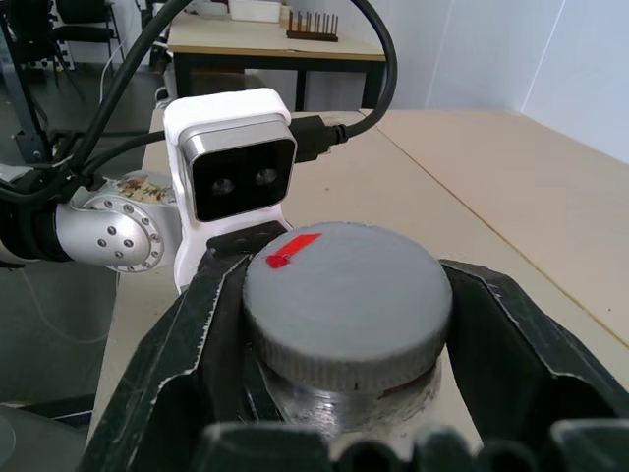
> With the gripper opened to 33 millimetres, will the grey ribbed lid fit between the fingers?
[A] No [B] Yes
A
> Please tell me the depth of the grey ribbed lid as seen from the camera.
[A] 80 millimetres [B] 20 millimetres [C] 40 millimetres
A
